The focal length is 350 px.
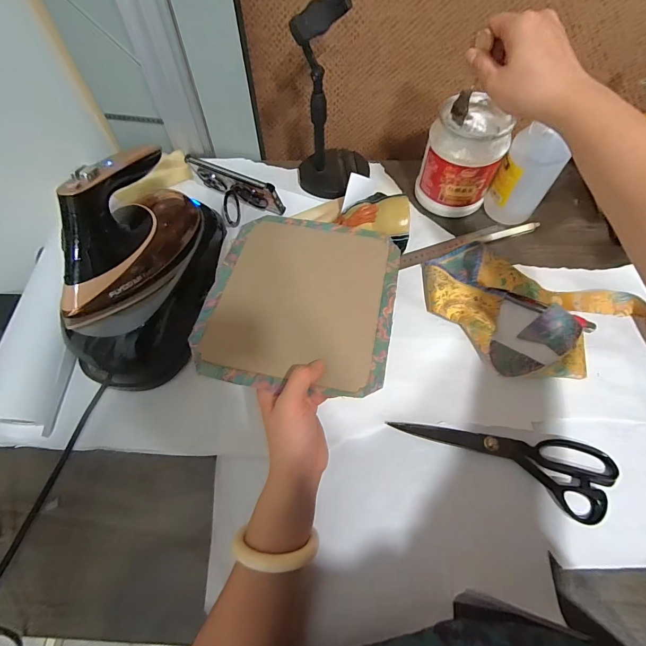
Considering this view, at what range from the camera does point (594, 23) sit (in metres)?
0.469

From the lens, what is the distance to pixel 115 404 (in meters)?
0.421

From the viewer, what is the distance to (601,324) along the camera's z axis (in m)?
0.457

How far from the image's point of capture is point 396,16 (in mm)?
495

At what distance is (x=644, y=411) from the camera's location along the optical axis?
0.415 metres

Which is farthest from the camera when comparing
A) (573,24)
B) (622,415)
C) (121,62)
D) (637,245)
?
(121,62)

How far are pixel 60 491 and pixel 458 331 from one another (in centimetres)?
51.0

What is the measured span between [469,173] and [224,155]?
43.6 cm

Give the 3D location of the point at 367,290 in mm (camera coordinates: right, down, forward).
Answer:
(49, -35, 383)

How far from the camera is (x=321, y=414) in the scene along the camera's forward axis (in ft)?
1.390

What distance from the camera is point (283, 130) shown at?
650mm

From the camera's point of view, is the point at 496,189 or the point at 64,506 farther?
the point at 496,189

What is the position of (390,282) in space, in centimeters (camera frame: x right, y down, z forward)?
(7.6, -4.6, 39.1)

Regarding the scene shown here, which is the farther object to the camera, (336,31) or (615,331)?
(336,31)

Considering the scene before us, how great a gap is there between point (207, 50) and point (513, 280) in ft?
1.863

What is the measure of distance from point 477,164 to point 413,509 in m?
0.448

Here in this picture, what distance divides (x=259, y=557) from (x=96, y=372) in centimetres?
29.4

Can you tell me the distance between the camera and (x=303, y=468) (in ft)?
0.975

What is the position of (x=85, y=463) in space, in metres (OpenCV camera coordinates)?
(-0.269, 0.159, 0.393)

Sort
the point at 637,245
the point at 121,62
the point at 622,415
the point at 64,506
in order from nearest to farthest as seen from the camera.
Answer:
1. the point at 637,245
2. the point at 64,506
3. the point at 622,415
4. the point at 121,62

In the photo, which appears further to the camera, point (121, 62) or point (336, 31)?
point (121, 62)

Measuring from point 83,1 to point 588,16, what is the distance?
72.5 centimetres

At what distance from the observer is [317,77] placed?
47.5 cm
